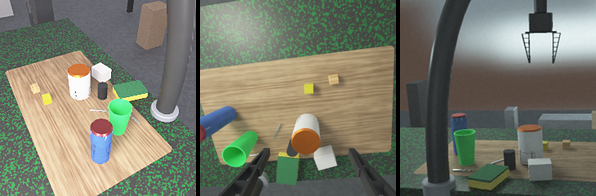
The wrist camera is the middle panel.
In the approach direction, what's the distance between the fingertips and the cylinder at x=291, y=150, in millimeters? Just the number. 237
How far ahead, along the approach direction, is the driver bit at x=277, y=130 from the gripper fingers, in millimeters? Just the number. 290
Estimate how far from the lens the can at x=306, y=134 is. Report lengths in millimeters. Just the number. 317
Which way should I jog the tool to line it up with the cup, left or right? left
